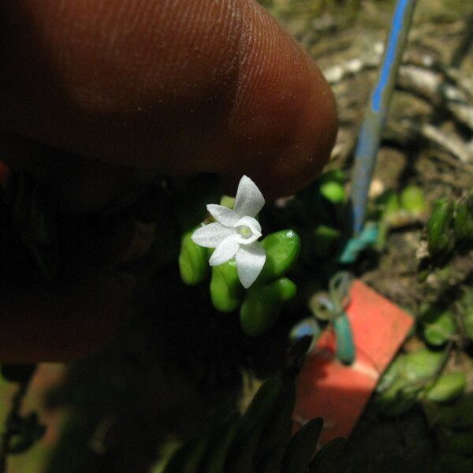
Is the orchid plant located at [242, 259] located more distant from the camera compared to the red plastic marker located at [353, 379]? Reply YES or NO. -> NO.
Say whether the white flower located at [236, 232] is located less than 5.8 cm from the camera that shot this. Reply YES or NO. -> NO.
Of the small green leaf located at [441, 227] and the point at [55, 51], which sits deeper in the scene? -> The small green leaf located at [441, 227].
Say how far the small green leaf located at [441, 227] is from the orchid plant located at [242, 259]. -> Approx. 3.1 cm.
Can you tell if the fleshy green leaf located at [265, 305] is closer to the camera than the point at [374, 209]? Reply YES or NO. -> YES.
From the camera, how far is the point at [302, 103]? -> Approx. 10.8 cm.
